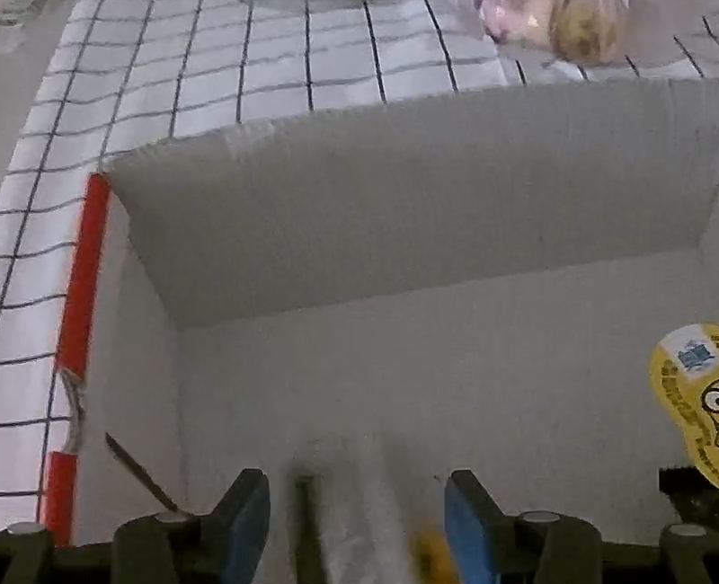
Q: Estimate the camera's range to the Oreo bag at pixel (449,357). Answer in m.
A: no Oreo bag in this image
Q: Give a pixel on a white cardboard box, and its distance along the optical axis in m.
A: (419,194), 0.280 m
